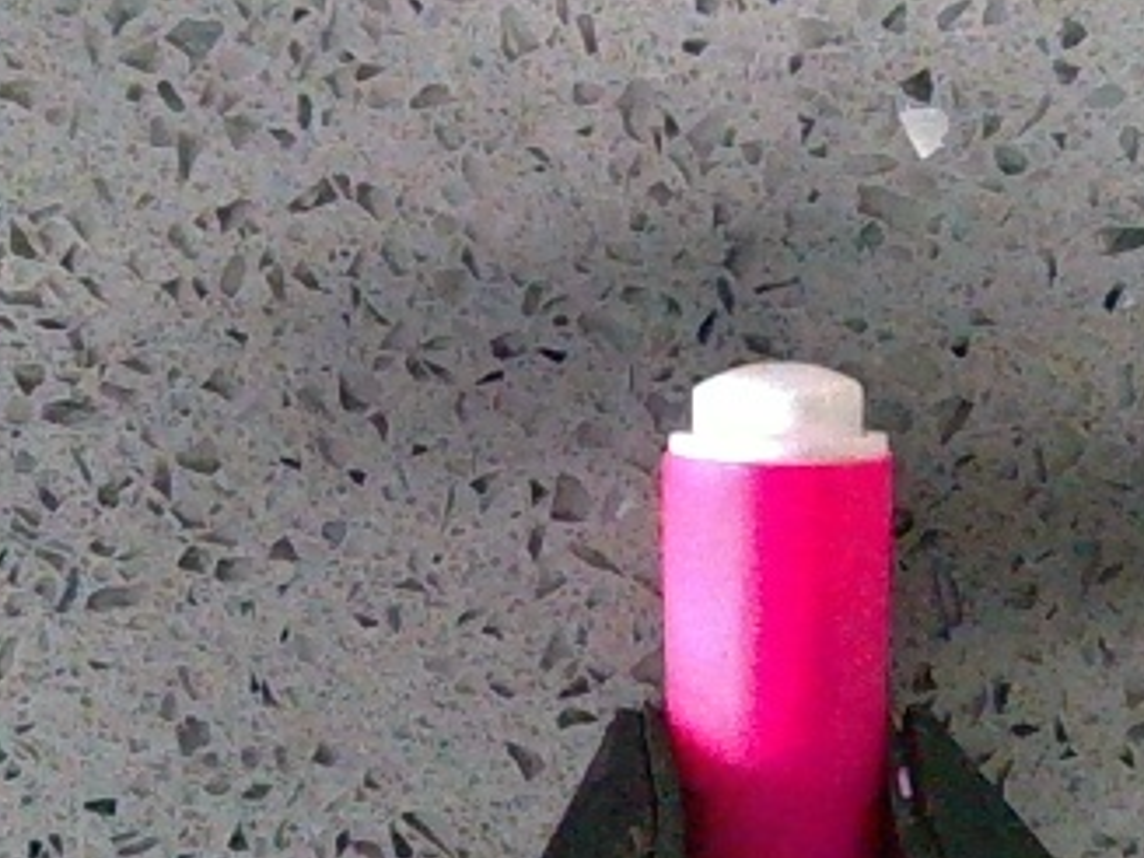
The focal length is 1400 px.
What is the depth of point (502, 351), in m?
0.108
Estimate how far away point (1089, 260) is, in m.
0.105
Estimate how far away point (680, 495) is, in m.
0.093
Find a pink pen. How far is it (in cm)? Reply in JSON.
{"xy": [774, 485], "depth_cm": 8.8}
